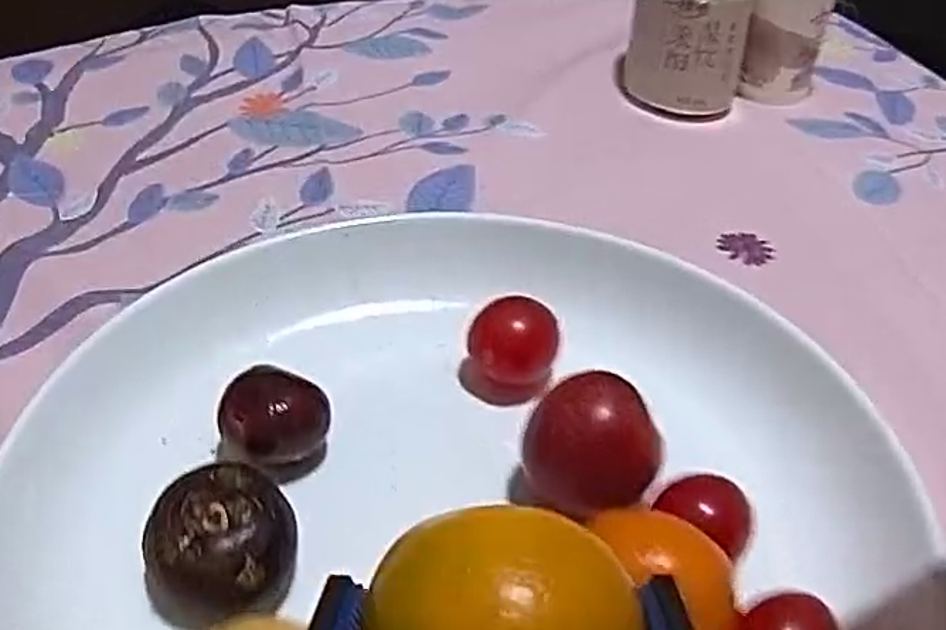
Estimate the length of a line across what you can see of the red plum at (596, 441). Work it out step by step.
Real span ≈ 3.8 cm
Edge pixels: (521, 463), (656, 425)
Apparent span = sqrt((656 - 521)^2 + (463 - 425)^2) = 140 px
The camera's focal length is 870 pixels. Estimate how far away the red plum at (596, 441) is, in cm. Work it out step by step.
Depth = focal length * real span / apparent span = 870 * 3.8 / 140 = 23.6 cm
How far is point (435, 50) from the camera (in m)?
0.497
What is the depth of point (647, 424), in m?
0.232
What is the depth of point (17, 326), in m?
0.296
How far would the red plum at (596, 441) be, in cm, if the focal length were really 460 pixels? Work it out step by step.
Depth = focal length * real span / apparent span = 460 * 3.8 / 140 = 12.5 cm
